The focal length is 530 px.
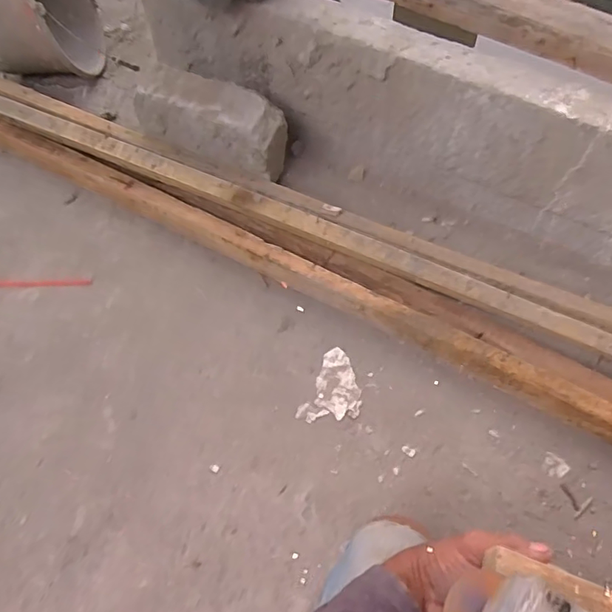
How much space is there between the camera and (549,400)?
0.82 meters

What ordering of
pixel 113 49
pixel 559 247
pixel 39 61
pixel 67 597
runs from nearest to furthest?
pixel 67 597 → pixel 559 247 → pixel 39 61 → pixel 113 49

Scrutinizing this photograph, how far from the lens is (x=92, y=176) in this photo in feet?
3.56

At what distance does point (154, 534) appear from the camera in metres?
0.80

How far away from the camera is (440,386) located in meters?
0.89

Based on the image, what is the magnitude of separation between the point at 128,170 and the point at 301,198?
0.33 metres

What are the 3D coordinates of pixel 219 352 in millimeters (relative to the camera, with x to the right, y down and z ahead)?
(-144, 79, 938)

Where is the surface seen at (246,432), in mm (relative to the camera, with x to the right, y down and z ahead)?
(-90, 198, 860)

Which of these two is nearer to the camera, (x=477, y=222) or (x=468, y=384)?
(x=468, y=384)

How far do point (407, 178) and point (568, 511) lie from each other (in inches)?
26.27

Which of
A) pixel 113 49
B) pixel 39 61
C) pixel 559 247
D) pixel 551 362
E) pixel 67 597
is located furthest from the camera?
pixel 113 49

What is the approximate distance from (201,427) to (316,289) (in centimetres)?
29.2

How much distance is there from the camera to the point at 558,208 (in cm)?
90.7

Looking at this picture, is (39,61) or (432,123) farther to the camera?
(39,61)

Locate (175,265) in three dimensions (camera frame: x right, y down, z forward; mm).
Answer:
(-240, -78, 1023)

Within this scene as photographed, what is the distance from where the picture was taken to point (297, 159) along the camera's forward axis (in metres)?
1.14

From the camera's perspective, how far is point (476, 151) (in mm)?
929

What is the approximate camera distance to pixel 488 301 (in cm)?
86.9

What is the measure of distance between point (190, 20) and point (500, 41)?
0.61 m

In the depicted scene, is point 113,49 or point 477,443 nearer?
point 477,443

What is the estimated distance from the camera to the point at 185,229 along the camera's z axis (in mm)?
1028

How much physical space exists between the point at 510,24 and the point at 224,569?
967 mm

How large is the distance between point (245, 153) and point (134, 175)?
0.724 feet
